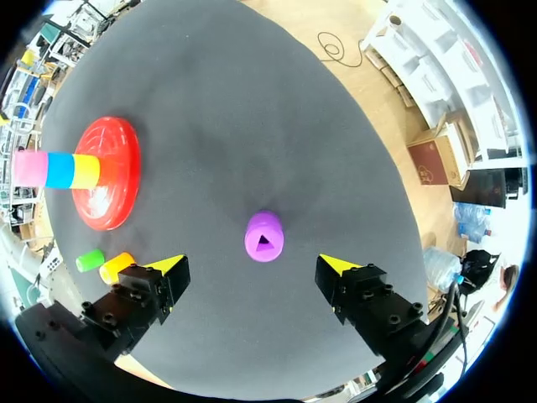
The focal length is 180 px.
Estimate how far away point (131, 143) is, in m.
0.179
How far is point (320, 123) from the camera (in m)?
0.179
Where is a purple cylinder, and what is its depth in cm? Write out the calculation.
Pixel: (263, 238)
Edges: (245, 236), (284, 236)
Apparent size = 284 - 245 = 39 px
True size ≈ 3.0 cm
Distance = focal length × true size / apparent size = 180 × 3.0 / 39 = 13.8 cm
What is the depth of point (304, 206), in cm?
18.5
